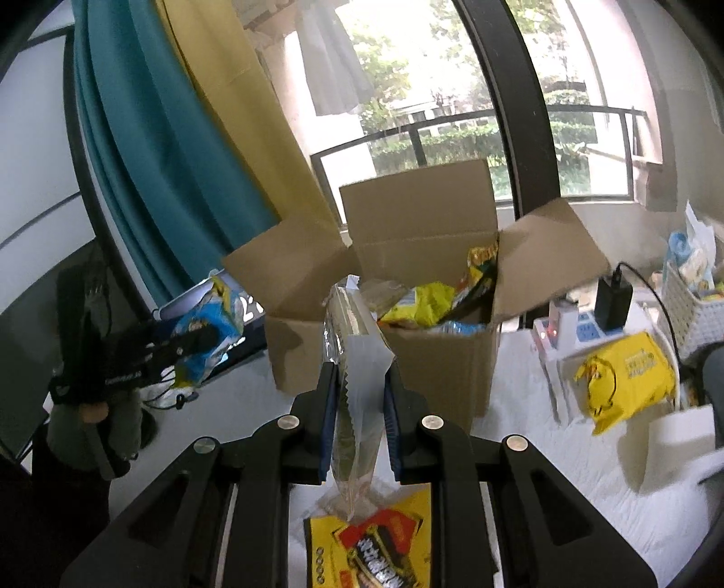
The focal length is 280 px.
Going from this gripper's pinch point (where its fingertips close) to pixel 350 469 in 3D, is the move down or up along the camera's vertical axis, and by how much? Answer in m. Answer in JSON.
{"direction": "down", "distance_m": 0.042}

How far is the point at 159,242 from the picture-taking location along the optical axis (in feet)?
1.748

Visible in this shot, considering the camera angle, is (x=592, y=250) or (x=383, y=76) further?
(x=383, y=76)

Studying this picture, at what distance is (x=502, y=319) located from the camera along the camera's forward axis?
0.202 meters

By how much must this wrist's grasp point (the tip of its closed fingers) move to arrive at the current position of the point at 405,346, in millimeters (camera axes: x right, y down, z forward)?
(41, 8, 111)

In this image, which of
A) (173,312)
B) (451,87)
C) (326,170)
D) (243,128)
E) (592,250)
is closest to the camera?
(592,250)

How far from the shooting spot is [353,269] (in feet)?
1.679

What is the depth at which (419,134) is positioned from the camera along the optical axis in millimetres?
1529

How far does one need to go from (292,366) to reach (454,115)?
5.717ft

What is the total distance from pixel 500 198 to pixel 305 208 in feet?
5.254

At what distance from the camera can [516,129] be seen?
10.87 inches

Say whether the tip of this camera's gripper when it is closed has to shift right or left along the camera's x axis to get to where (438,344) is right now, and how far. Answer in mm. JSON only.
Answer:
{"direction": "right", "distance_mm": 66}

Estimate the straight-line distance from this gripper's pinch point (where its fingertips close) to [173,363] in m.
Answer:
0.154

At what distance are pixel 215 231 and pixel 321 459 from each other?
0.525 meters

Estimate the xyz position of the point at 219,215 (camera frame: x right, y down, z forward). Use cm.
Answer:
(-25.2, -14.7, 45.0)

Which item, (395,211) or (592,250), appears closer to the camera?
(592,250)

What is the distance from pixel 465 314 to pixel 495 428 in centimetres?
13.8

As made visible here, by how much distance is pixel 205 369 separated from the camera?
0.212 m

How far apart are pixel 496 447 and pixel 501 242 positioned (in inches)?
12.65

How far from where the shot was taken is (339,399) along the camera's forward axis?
0.101 meters

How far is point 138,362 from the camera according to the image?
0.485 feet

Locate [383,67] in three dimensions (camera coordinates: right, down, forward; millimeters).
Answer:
(165, -1464, 1335)

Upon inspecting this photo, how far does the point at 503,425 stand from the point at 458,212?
302 millimetres

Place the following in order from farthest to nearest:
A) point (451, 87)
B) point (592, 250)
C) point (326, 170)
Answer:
point (326, 170) → point (451, 87) → point (592, 250)

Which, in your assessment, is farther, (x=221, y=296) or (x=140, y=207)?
(x=140, y=207)

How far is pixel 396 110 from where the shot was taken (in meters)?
1.495

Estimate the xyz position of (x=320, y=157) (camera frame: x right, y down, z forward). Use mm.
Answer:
(-271, -997, 1819)
